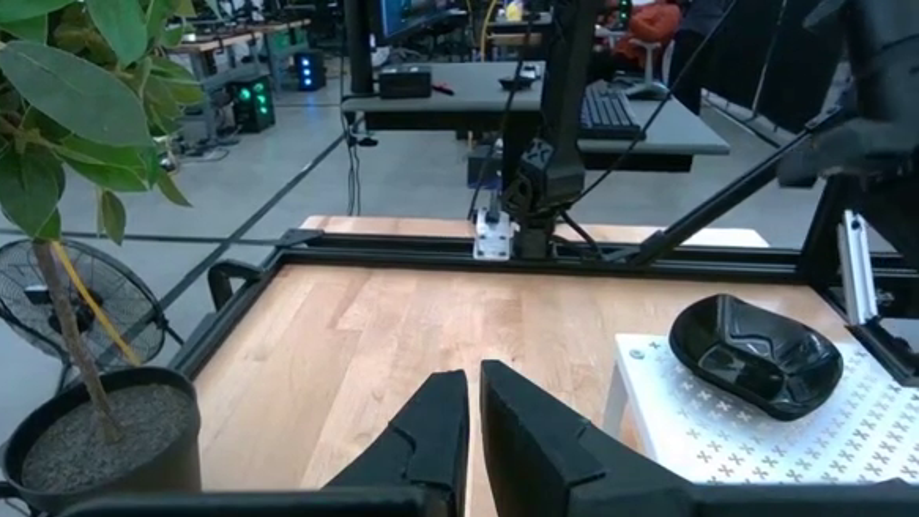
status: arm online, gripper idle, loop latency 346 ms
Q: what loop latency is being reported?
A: 346 ms
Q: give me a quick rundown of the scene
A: A gripper is pointed over a mostly clear wooden tabletop with a dark metal frame around it. There's a plant and a fan on the left, and a dish on a perforated stand on the right. Behind the table are desks with computer gear in a workshop-like space.
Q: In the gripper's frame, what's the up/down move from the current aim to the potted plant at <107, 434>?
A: 0.164 meters down.
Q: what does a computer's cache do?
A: It keeps frequently used data in fast storage so it can be read again quickly.
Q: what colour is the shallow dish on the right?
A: The dish is black.
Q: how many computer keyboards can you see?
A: Just one
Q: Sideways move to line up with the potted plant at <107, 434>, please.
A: 0.231 meters to the left.
